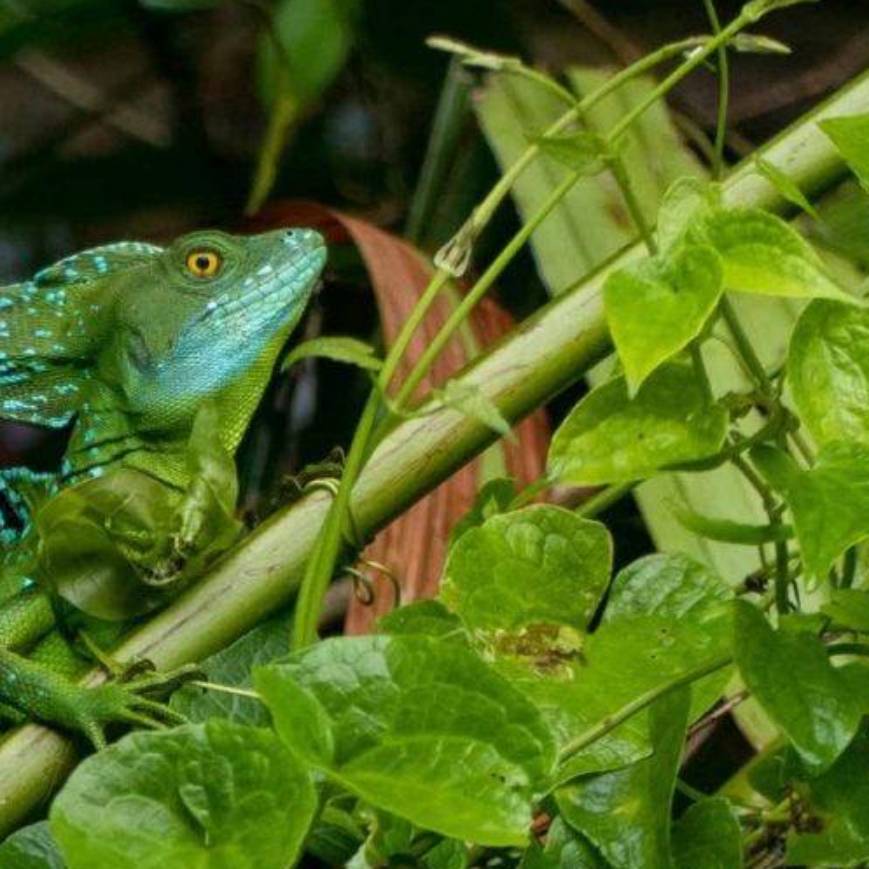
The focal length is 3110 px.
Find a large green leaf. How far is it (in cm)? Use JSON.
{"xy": [609, 233], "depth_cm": 50.9}
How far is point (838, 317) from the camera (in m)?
0.338
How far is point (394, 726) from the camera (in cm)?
32.2
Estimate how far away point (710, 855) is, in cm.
34.5
